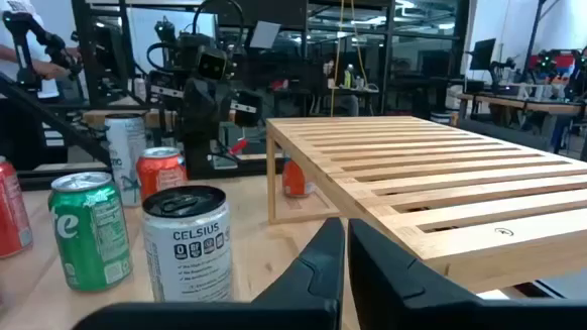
If the camera were centred on the black-topped can located at [187, 217] and should pan to centre the green can located at [86, 208], which pan direction would be an error, left or right?
Right.
With only rightward moves allowed in the camera's view, which of the black-topped can located at [187, 217] or the green can located at [86, 208] should be moved to close the gap between them?
The green can.
If a photographer sorted just the red can located at [159, 162] and the black-topped can located at [187, 217] into near and far layers, would the black-topped can located at [187, 217] go in the foreground or the background?
The foreground.
If you had to point to where the red can located at [159, 162] isn't, would you point left or right of centre?
Right.
